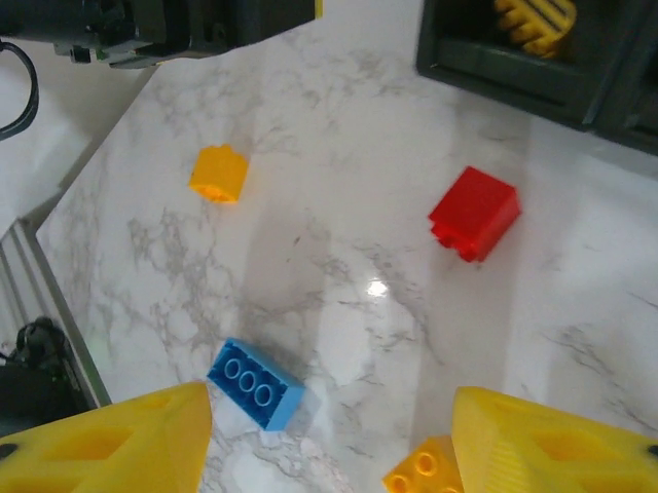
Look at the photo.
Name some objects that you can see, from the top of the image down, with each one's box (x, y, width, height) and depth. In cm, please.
- yellow toy brick: [494, 0, 83, 58]; 23.7 cm
- black plastic bin: [417, 0, 237, 129]; 24.6 cm
- black plastic bin: [594, 3, 64, 151]; 19.0 cm
- yellow toy brick: [188, 145, 61, 57]; 34.1 cm
- red toy brick: [429, 166, 92, 96]; 21.8 cm
- blue toy brick: [208, 338, 96, 93]; 26.0 cm
- yellow toy brick: [382, 435, 82, 58]; 17.8 cm

